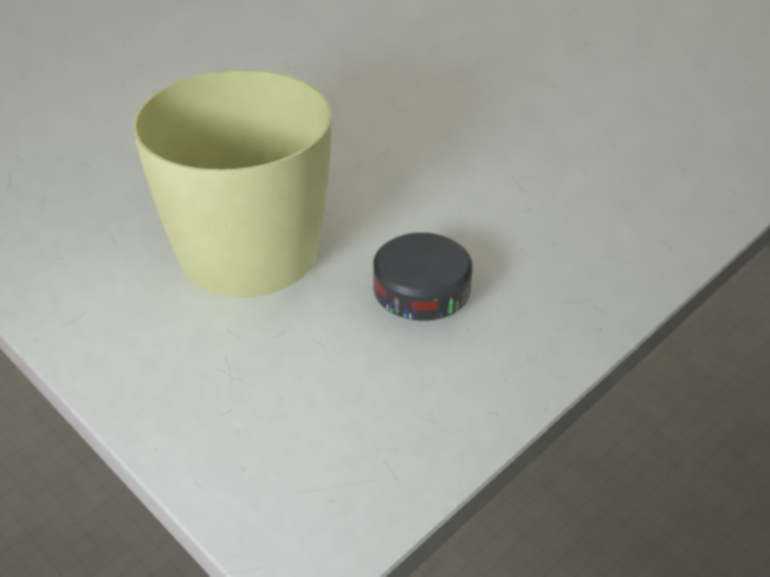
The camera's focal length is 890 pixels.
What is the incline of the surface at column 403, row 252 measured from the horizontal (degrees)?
about 0 degrees

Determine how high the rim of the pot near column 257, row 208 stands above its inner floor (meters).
about 0.14 metres

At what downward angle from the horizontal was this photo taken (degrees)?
about 42 degrees

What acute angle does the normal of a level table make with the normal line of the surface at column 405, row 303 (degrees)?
about 90 degrees

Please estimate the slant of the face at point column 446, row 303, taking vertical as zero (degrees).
about 0 degrees

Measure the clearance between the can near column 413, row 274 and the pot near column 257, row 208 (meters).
about 0.05 metres

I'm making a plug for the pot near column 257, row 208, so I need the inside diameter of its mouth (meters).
about 0.15 metres

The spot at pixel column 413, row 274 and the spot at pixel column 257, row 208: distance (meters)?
about 0.14 metres

